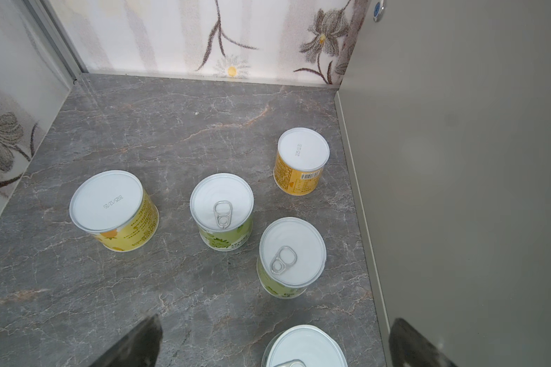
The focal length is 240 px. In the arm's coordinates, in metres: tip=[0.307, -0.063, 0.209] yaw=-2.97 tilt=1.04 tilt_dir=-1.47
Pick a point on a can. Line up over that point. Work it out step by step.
Can: at (113, 209)
Spot straight below the gripper: (248, 345)
Offset right in the image ≈ -0.159 m
Offset up in the image ≈ 0.121 m
Image right, in the arm's axes = (cos(yaw), sin(yaw)) = (cos(-2.97), sin(-2.97)) = (-0.985, -0.171)
Image up, in the arm's axes = (-sin(yaw), cos(yaw)) = (0.171, -0.985)
Move = offset right · image right + offset up · image up = -0.159 · (-0.985, -0.171) + 0.121 · (0.171, -0.985) = (0.177, -0.092) m
Goal = tip + move = (0.307, -0.063) + (0.177, -0.092) = (0.484, -0.155) m
Length of the move = √(0.177² + (-0.092)²) = 0.199 m
Lined up before moving (within 0.02 m)? 0.199 ≥ 0.02, so no
